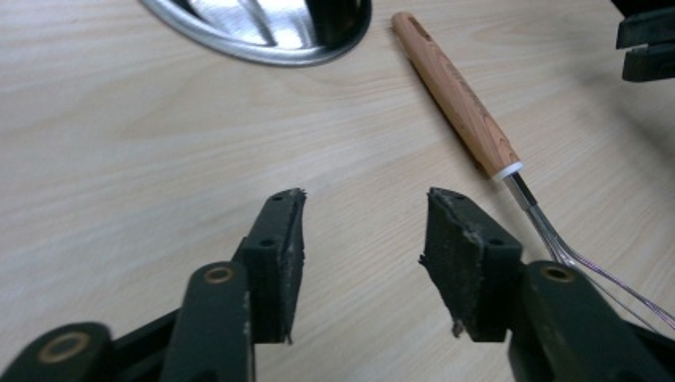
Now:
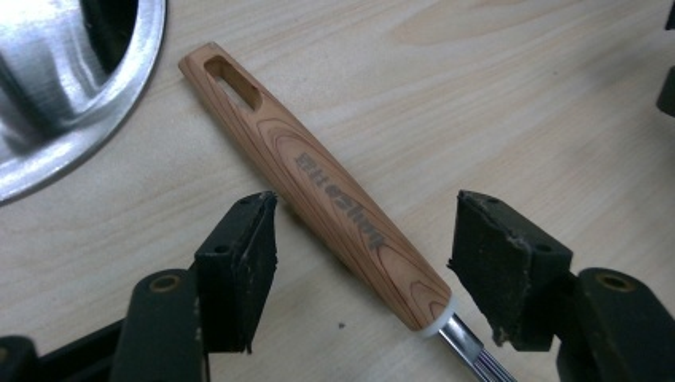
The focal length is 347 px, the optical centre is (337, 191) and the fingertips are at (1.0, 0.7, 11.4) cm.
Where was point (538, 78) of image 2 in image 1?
[549, 71]
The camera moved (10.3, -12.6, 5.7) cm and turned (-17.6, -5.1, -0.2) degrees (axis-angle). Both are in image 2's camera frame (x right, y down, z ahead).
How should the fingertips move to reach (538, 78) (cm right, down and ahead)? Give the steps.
Same point in image 1: (549, 71)
Lens distortion: small
Without the rotation = (549, 71) rotated by (17.6, 5.1, 0.2) degrees = (641, -81)
Shift in y = -81 - 78 = -159 px
Pixels from centre = -81 - 191 = -272 px
Depth = (focal length · move down - pixels from centre · move ahead) / shift = (347 · (-12.6) - (-272) · 5.7) / (-159) = (-4372.2 - (-1550.4)) / (-159) = -2821.8 / (-159) = 17.7 cm
Right of the camera ≈ 10.4 cm
Down from the camera ≈ -5.8 cm
From the fingertips = (right, down, depth) - fingertips = (10.4, -5.8, 17.7) - (1.0, 0.7, 11.4) = (9.4, -6.5, 6.3) cm
Between the fingers? no
